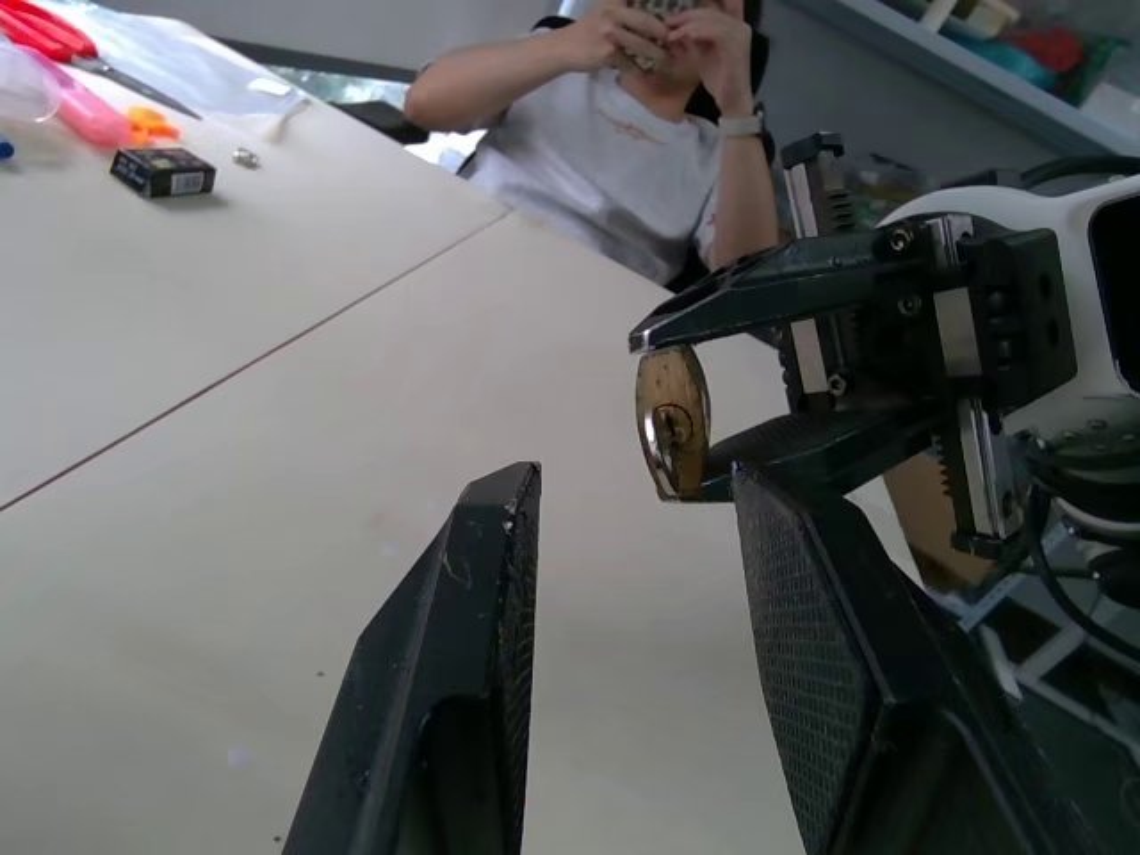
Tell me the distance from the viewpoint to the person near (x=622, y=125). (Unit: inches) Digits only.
38.9

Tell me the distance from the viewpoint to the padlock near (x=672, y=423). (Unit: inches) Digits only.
4.6

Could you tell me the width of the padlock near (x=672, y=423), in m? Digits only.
0.012

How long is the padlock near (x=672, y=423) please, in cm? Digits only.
2.5

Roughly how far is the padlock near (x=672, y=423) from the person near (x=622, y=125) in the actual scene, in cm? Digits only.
97.3

